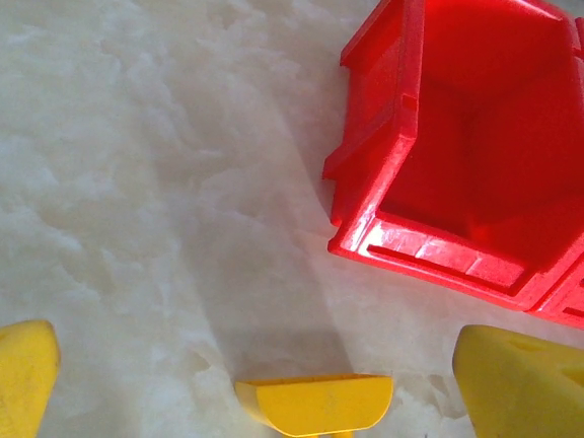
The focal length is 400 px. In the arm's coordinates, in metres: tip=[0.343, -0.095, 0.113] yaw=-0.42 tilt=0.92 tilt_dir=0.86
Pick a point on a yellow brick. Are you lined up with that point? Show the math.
Yellow brick: pixel (312, 402)
Spot straight below the gripper: (177, 355)
Gap right in the image ≈ 0.050 m
Gap up in the image ≈ -0.017 m
Image right, in the arm's axes = (cos(yaw), sin(yaw)) = (cos(-0.42), sin(-0.42)) = (0.913, -0.408)
Image up, in the arm's axes = (-sin(yaw), cos(yaw)) = (0.408, 0.913)
Move = gap right × image right + gap up × image up = 0.050 × (0.913, -0.408) + (-0.017) × (0.408, 0.913) = (0.039, -0.036) m
Target = tip + move = (0.343, -0.095) + (0.039, -0.036) = (0.382, -0.131) m
Length of the move = √(0.039² + (-0.036)²) = 0.053 m
Lined up (within 0.02 m)? 0.053 ≥ 0.02, so no
